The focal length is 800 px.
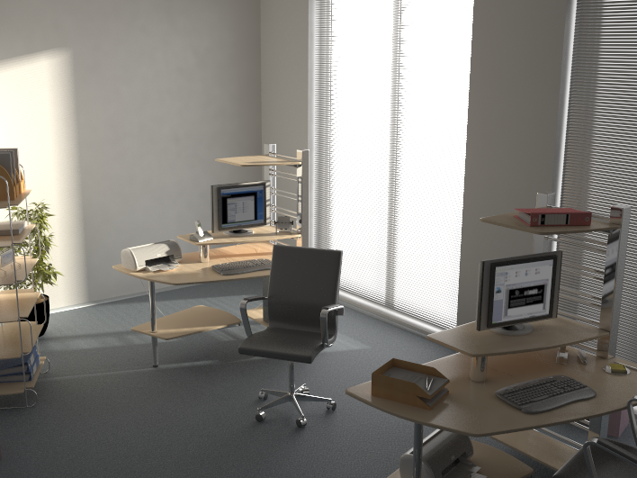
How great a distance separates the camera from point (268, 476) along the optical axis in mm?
4498

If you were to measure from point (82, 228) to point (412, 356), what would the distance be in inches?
127

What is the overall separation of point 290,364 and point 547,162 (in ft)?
7.30

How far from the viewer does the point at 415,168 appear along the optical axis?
660 cm

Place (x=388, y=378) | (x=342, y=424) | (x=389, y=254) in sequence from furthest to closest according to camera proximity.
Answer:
(x=389, y=254) > (x=342, y=424) > (x=388, y=378)

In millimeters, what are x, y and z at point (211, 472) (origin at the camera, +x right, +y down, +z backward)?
(-609, 1331, -4540)

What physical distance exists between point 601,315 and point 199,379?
289cm

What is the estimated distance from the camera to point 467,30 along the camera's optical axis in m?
5.96

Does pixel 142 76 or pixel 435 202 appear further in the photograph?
pixel 142 76

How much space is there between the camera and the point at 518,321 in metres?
4.22

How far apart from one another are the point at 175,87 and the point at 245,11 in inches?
41.9

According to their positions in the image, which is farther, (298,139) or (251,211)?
(298,139)

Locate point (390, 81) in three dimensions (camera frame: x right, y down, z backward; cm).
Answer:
(62, -135, -688)

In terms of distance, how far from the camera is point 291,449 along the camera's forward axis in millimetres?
4801

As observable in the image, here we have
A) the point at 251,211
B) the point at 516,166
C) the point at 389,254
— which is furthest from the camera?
the point at 389,254

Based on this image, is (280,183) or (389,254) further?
(280,183)

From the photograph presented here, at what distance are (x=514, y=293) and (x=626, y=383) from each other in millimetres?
702

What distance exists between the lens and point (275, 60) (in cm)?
787

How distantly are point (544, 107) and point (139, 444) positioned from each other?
3.44 meters

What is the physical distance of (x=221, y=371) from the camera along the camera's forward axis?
595 cm

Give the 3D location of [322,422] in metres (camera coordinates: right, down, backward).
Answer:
(0.03, 1.19, -5.15)

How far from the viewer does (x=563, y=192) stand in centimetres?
549

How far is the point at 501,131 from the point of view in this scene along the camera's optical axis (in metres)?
5.76
